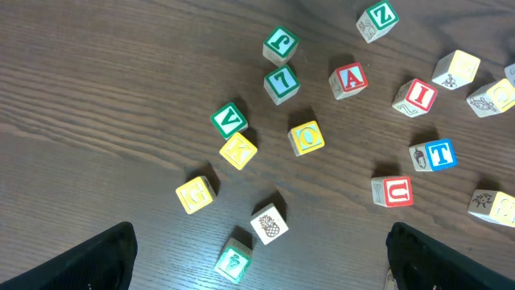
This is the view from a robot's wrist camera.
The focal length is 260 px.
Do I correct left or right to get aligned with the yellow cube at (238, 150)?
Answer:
left
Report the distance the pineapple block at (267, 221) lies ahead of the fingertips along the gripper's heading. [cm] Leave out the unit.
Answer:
13.8
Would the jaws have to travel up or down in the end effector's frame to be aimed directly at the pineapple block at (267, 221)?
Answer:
down
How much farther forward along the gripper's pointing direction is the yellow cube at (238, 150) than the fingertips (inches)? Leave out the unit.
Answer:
7.0
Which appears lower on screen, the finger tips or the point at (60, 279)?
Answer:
the point at (60, 279)
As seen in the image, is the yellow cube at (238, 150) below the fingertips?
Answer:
no
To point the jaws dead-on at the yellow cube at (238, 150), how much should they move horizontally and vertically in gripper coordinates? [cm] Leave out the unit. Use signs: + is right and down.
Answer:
(-2.2, 5.5)
